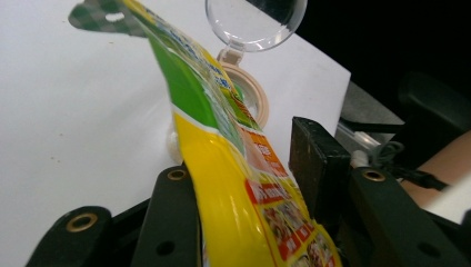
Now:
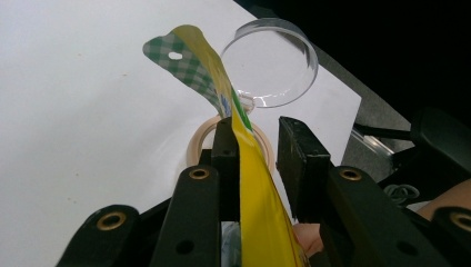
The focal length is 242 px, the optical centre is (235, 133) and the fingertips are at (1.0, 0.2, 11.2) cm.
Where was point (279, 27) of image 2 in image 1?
out of view
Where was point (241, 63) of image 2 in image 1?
[230, 4]
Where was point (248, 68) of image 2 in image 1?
[237, 9]
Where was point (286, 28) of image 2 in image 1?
out of view
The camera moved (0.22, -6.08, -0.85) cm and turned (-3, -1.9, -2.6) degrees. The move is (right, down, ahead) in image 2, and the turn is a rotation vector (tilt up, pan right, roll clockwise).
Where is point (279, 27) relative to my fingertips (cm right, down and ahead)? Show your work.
Same point in image 1: out of view, so can't triangulate
Depth by eye: about 16.5 cm
Right of the camera = (x - centre x) * depth / focal length = (279 - 235) * 16.5 / 242 = 3.0 cm
Down from the camera = (y - centre y) * depth / focal length = (27 - 133) * 16.5 / 242 = -7.2 cm
Offset = (right, down, depth) - fingertips = (3.0, -7.2, 16.5) - (1.0, 0.2, 11.2) = (2.0, -7.4, 5.3) cm
Between the fingers? no
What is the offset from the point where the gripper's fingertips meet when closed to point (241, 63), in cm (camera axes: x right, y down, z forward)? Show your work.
Same point in image 1: (230, 4)
Lens distortion: small
Corrected for the turn = (230, 4) rotated by (3, 1.9, 2.6) degrees = (244, -13)
Shift in y = -13 - 63 = -76 px
Pixels from centre = -13 - 133 = -146 px
Depth = (focal length * move down - pixels from centre * move ahead) / shift = (242 * (-6.08) - (-146) * (-0.85)) / (-76) = (-1471.36 - 124.1) / (-76) = -1595.46 / (-76) = 21.0 cm
Right of the camera = (x - centre x) * depth / focal length = (241 - 235) * 21.0 / 242 = 0.5 cm
Down from the camera = (y - centre y) * depth / focal length = (63 - 133) * 21.0 / 242 = -6.1 cm
Offset = (right, down, depth) - fingertips = (0.5, -6.1, 21.0) - (1.0, 0.2, 11.2) = (-0.5, -6.3, 9.8) cm
Between the fingers? no
